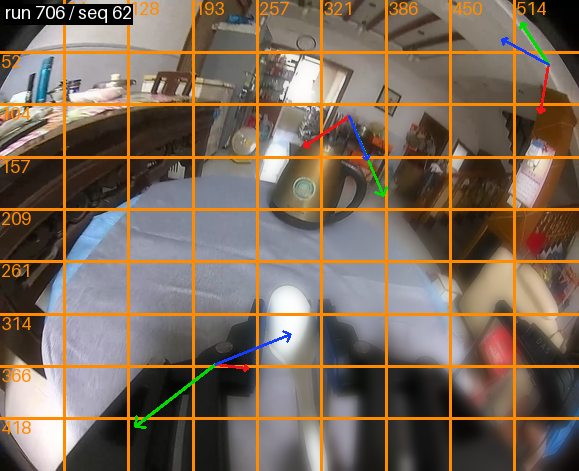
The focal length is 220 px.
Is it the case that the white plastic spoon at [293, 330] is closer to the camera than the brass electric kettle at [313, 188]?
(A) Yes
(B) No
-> (A) Yes
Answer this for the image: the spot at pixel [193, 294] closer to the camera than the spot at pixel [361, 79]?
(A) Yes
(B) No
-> (A) Yes
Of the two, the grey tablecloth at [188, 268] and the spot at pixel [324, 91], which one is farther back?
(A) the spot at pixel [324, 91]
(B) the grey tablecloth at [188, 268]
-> (A) the spot at pixel [324, 91]
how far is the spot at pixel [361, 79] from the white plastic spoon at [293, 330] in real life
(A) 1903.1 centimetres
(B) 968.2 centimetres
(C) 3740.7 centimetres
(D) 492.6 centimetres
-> (D) 492.6 centimetres
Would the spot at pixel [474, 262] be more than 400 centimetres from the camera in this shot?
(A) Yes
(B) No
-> (B) No
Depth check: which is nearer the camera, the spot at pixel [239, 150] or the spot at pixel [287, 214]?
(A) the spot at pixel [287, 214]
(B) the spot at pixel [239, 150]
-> (A) the spot at pixel [287, 214]
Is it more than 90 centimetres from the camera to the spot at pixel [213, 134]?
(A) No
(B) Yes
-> (B) Yes
